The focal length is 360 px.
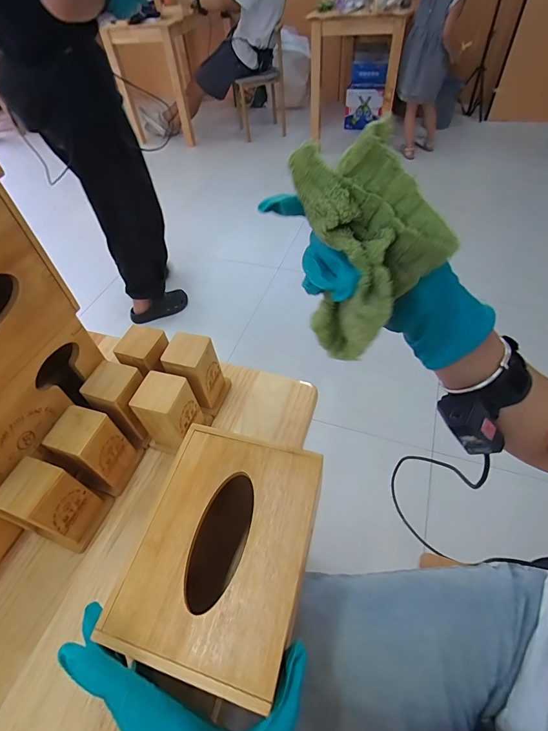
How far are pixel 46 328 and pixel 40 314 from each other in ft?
0.049

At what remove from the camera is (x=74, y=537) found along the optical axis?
33.1 cm

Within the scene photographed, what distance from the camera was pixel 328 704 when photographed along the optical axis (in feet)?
1.086

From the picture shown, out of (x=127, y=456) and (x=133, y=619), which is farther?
(x=127, y=456)

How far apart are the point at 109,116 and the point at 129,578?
1175 mm

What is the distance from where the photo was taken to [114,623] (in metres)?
0.232

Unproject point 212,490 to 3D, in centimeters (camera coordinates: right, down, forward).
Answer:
(-4.8, 9.7, 28.2)

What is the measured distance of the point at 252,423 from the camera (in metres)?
0.415

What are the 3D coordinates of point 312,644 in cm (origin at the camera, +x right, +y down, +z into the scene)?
(3.8, 27.6, 36.1)

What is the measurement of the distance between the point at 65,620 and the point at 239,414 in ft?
0.782

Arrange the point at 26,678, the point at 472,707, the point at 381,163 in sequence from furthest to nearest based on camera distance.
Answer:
the point at 472,707, the point at 26,678, the point at 381,163

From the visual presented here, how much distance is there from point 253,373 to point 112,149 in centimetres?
97.7

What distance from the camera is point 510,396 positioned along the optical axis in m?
0.314

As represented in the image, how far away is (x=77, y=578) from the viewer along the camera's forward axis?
32.6 centimetres

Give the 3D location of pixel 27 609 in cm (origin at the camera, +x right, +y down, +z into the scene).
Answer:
(-21.5, 21.1, 31.3)

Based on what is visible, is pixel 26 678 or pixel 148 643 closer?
pixel 148 643

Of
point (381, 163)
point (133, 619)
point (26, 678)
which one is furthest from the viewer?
point (26, 678)

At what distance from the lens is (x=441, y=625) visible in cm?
37.0

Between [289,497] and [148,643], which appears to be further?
[289,497]

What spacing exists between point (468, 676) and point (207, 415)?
14.35 inches

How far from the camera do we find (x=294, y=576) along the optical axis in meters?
0.244

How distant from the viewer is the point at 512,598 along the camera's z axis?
15.74 inches

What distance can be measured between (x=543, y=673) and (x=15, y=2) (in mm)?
1419
